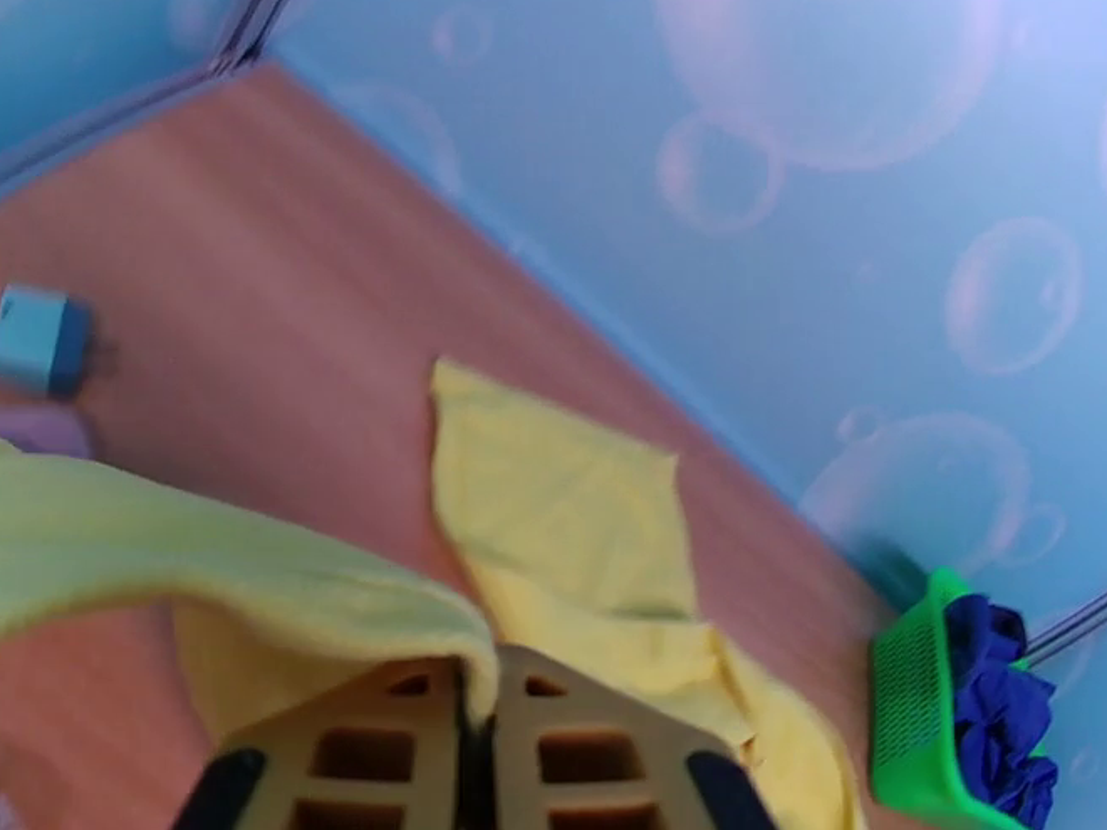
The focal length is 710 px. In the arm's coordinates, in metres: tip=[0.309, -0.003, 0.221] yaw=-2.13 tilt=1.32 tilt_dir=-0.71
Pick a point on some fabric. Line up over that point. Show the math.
Fabric: at (559, 512)
Going straight down, the gripper lands at: (212, 780)
Error right in the picture ≈ 0.180 m
Error up in the picture ≈ 0.192 m
Picture right, in the arm's axes = (cos(yaw), sin(yaw)) = (cos(-2.13), sin(-2.13)) = (-0.531, -0.848)
Picture up, in the arm's axes = (-sin(yaw), cos(yaw)) = (0.848, -0.531)
Move = error right * picture right + error up * picture up = 0.180 * (-0.531, -0.848) + 0.192 * (0.848, -0.531) = (0.067, -0.255) m
New position = tip + move = (0.309, -0.003) + (0.067, -0.255) = (0.376, -0.258) m
Distance to move = sqrt(0.067^2 + (-0.255)^2) = 0.264 m
Lined up before the move (within 0.02 m)? 0.264 >= 0.02, so no
